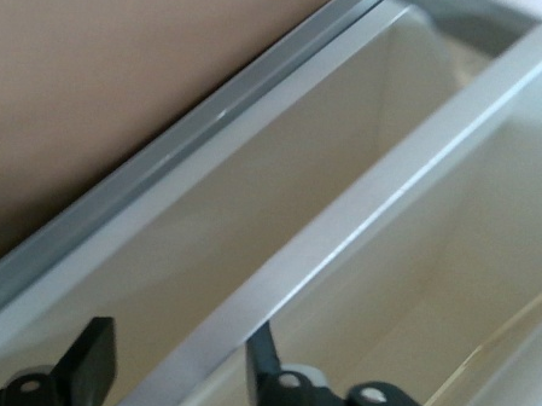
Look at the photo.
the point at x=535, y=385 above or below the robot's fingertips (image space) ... below
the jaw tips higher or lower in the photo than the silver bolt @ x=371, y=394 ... higher
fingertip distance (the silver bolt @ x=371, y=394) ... 3.0 inches
